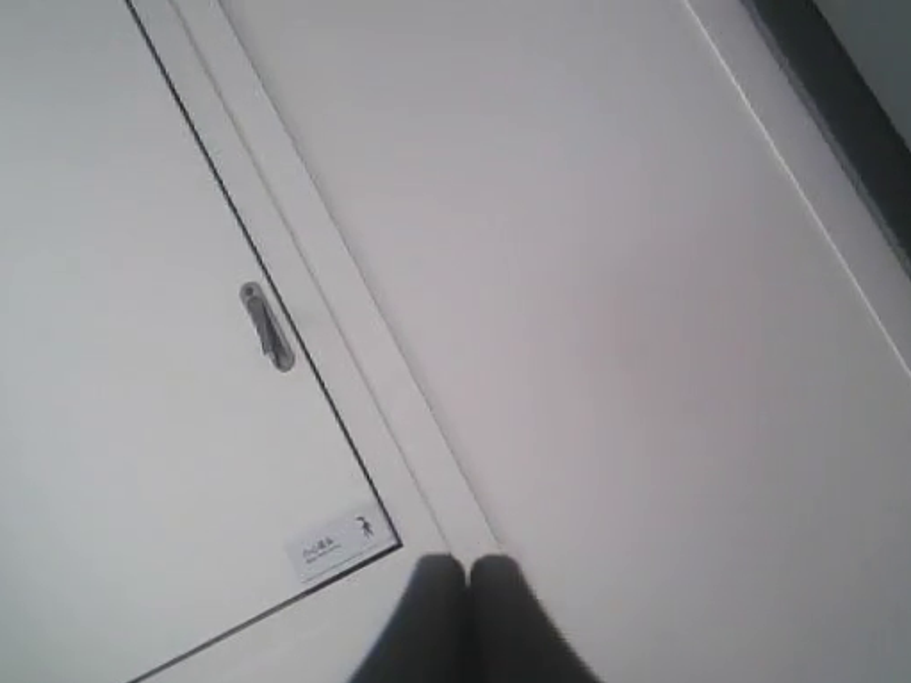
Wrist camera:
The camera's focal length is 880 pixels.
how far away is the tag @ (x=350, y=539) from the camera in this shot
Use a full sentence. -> The camera sees the tag @ (x=350, y=539) at a depth of 87.1 cm.
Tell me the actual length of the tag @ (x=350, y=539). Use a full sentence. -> Taking its longest dimension, the tag @ (x=350, y=539) measures about 10.0 cm.
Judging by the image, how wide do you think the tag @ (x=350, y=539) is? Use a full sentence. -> The real-world width of the tag @ (x=350, y=539) is close to 4.7 cm.
